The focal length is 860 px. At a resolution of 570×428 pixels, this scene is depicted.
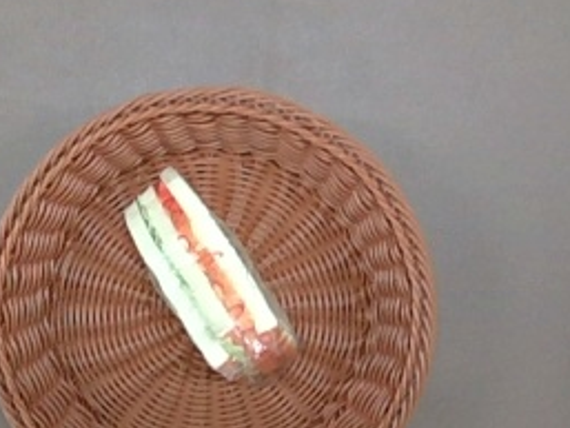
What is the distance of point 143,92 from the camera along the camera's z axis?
0.600 m

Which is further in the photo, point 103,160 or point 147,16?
point 147,16

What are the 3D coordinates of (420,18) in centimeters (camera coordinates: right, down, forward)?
(9.1, -13.2, 61.6)

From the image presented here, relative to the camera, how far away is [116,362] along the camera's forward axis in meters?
0.587

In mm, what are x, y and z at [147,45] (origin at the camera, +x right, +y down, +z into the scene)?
(-95, -115, 599)

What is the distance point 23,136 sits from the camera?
0.593 m

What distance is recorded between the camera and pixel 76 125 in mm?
596

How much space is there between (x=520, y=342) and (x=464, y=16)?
9.11 inches

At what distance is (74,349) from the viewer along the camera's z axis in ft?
1.916

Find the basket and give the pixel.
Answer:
(49, 313)

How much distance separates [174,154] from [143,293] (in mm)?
98

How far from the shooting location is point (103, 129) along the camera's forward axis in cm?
54.0

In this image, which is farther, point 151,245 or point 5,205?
point 5,205

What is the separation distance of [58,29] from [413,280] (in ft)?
0.963

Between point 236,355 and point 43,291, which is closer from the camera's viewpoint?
point 236,355

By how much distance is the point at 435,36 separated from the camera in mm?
617

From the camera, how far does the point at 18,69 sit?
0.592 metres
